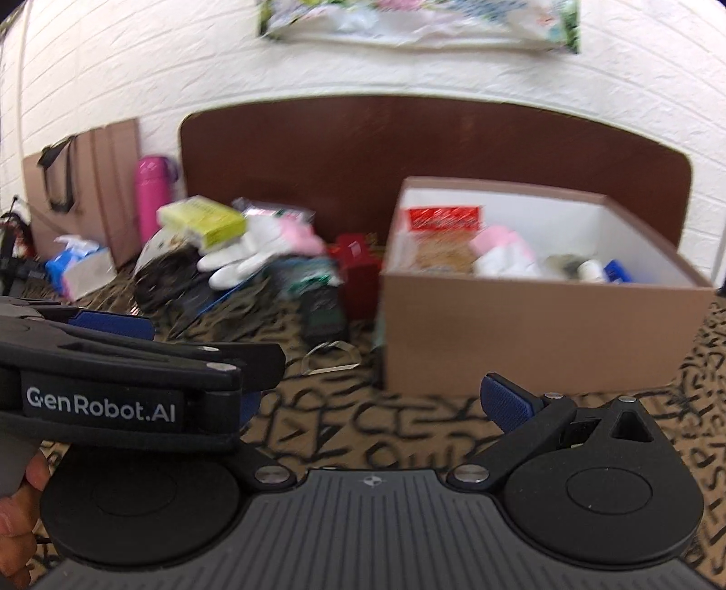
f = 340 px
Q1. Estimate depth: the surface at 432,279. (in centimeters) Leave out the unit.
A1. 21.3

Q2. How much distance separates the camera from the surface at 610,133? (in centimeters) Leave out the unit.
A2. 35.8

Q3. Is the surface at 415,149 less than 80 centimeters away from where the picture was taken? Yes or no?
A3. yes

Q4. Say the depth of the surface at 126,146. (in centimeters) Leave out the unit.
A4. 44.5

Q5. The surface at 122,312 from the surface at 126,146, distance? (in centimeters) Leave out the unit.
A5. 31.6

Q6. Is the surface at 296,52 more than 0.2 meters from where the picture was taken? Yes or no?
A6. yes

